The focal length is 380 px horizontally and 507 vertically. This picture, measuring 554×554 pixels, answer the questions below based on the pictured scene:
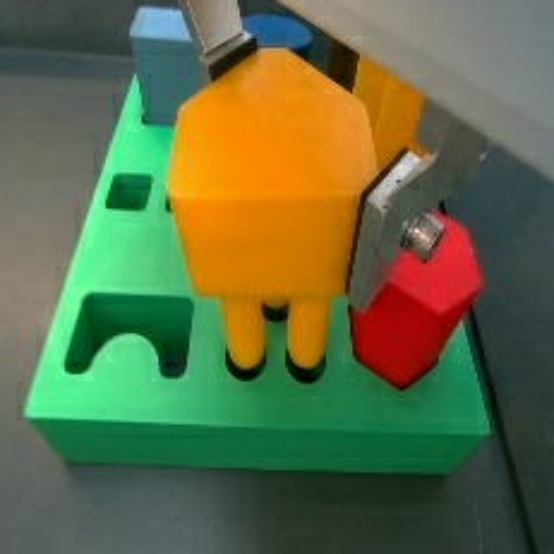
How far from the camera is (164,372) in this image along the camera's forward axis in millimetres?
240

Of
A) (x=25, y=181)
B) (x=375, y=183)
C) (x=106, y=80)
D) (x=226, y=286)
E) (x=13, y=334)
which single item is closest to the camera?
(x=375, y=183)

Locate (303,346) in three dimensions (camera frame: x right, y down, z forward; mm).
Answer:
(11, 22, 161)

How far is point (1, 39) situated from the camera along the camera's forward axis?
1.336ft

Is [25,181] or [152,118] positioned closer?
[152,118]

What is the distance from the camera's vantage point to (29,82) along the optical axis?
15.14 inches

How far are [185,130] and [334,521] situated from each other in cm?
17.6

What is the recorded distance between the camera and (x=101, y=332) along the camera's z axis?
9.03 inches

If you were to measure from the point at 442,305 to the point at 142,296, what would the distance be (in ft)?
0.512

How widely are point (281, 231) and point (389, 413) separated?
112 mm

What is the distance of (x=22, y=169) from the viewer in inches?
12.78

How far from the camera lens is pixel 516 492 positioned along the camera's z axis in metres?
0.221

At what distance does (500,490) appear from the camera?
221 millimetres

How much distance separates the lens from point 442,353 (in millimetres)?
206

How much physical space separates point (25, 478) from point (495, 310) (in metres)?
0.309

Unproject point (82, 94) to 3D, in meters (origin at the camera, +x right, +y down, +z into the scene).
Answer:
(-0.198, -0.139, 0.381)

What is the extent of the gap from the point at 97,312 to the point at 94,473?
2.72 inches

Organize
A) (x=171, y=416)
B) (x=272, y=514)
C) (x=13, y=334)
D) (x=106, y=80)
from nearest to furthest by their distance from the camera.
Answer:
(x=171, y=416) < (x=272, y=514) < (x=13, y=334) < (x=106, y=80)

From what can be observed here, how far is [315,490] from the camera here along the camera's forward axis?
21.5cm

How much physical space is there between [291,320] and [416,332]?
0.059 metres

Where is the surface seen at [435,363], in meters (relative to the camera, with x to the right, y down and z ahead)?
(0.085, 0.035, 0.199)

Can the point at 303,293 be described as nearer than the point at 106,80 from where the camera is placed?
Yes

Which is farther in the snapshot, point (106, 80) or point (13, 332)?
point (106, 80)
